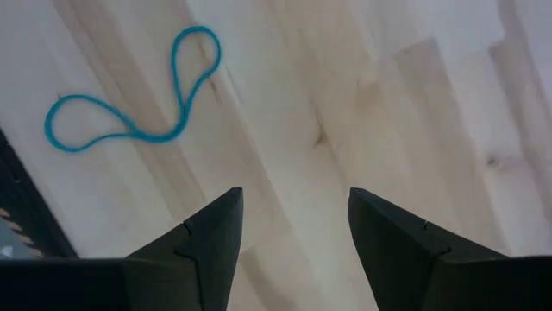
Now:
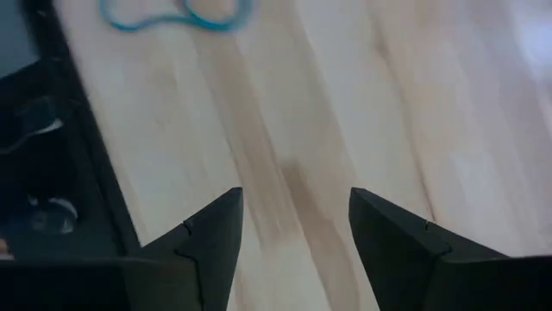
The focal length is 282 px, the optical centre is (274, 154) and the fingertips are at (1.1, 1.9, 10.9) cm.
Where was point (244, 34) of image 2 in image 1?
[188, 140]
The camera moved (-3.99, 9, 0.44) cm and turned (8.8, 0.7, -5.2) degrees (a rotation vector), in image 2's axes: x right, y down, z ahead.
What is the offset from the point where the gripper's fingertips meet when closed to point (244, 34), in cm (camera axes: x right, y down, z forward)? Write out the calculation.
Match in image 1: (188, 140)
Lens distortion: small
Corrected for the turn = (188, 140) rotated by (-8.8, -0.7, 5.2) degrees = (184, 175)
Shift in y = 175 - 34 = 141 px
Pixels from centre = 175 - 154 = 21 px
Depth = (focal length · move down - pixels from centre · move ahead) / shift = (282 · 9 - 21 · 0.44) / 141 = (2538 - 9.24) / 141 = 2528.76 / 141 = 17.9 cm
Right of the camera = (x - centre x) · depth / focal length = (244 - 274) · 17.9 / 282 = -1.9 cm
Down from the camera = (y - centre y) · depth / focal length = (34 - 154) · 17.9 / 282 = -7.6 cm
Offset = (right, down, depth) - fingertips = (-1.9, -7.6, 17.9) - (1.1, 1.9, 10.9) = (-3.0, -9.5, 7.0) cm
Between the fingers? no
